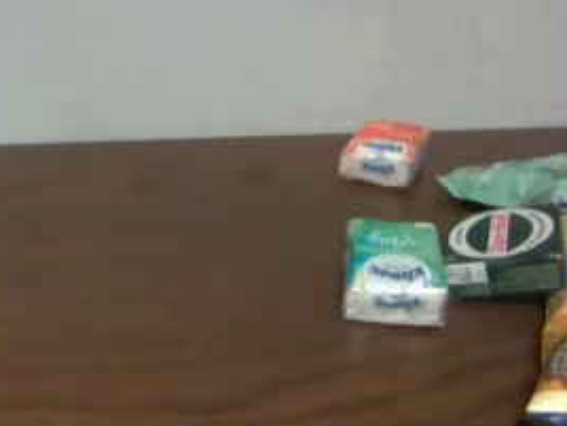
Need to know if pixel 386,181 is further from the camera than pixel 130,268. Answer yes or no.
Yes.
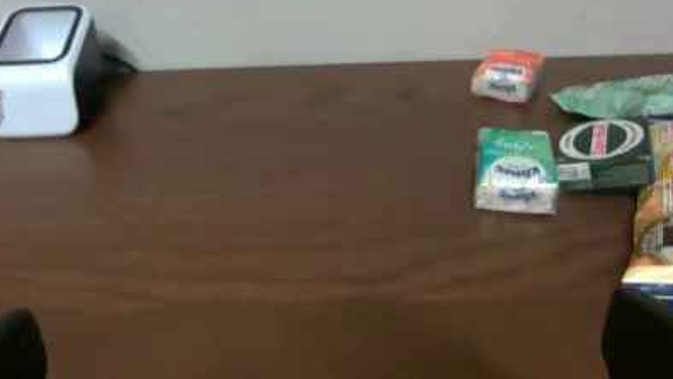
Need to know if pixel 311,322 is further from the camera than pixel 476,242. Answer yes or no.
No.
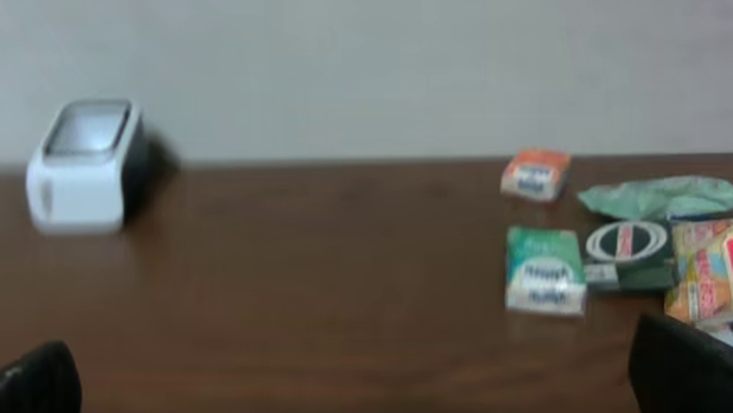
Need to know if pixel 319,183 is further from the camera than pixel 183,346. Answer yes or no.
Yes.
